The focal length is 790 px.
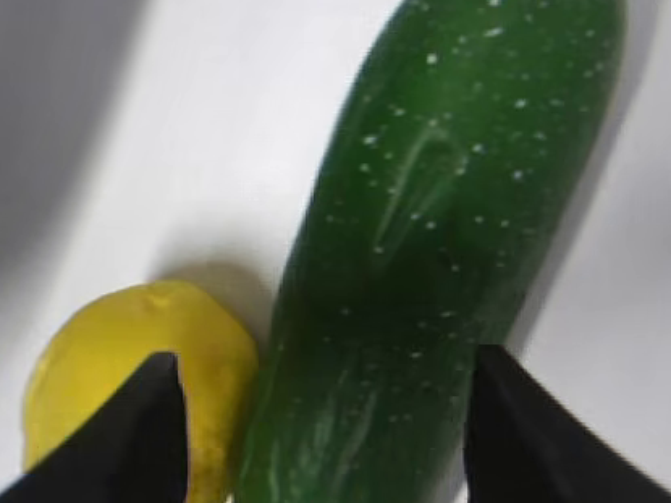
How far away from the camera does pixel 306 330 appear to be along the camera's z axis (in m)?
0.153

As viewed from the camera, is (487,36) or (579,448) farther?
(487,36)

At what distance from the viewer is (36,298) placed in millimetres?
219

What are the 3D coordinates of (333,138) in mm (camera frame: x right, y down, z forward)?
(0, -21, 150)

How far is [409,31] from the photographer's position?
0.137m

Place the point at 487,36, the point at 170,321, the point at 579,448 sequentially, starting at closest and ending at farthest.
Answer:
the point at 579,448 < the point at 487,36 < the point at 170,321

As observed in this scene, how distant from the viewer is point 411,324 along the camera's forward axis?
14.2cm

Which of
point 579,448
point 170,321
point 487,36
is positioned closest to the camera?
point 579,448

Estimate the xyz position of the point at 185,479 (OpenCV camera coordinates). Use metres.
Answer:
(-0.022, 0.034, 0.119)

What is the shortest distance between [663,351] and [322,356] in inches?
2.92

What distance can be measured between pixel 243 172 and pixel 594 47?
0.290 feet

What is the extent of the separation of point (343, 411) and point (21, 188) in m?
0.114

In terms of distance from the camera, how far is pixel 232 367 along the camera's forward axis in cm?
17.5

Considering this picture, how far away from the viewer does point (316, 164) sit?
182 millimetres

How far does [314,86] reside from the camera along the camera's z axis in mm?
177

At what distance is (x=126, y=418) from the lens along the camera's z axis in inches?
3.72

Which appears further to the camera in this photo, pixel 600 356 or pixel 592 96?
pixel 600 356

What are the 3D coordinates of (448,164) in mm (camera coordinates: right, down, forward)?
(19, -15, 133)

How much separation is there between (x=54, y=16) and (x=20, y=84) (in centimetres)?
2.1

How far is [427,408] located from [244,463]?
0.046 metres

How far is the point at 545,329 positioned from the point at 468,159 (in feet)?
0.197

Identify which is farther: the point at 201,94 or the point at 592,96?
the point at 201,94

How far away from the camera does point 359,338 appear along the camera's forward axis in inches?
5.76
